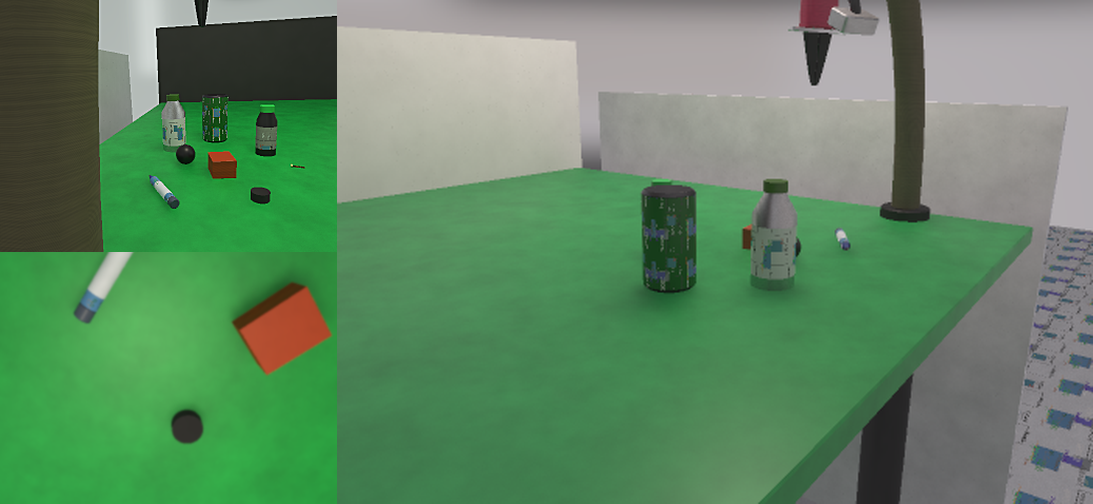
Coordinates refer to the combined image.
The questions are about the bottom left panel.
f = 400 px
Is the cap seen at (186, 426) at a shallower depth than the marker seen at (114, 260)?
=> no
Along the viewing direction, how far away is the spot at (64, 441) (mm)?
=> 346 mm
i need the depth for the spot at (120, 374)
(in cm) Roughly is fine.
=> 33 cm
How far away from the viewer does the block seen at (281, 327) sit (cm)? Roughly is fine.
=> 29 cm
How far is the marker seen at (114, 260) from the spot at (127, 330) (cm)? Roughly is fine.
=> 5 cm
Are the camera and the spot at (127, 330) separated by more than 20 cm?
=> yes
